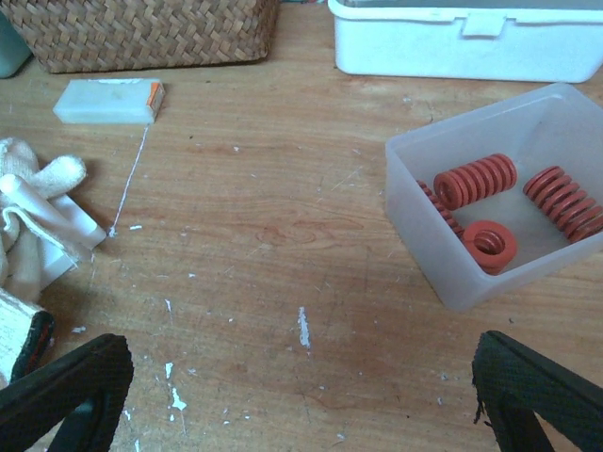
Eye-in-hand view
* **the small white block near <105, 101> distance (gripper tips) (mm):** 354
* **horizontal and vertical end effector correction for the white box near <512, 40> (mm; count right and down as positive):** [184, -74]
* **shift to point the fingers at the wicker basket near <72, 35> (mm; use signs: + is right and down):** [-237, -78]
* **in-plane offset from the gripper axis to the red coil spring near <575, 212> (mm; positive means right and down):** [186, 32]
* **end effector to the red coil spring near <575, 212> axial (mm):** 159
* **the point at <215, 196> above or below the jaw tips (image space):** above
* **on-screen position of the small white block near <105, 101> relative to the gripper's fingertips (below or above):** above
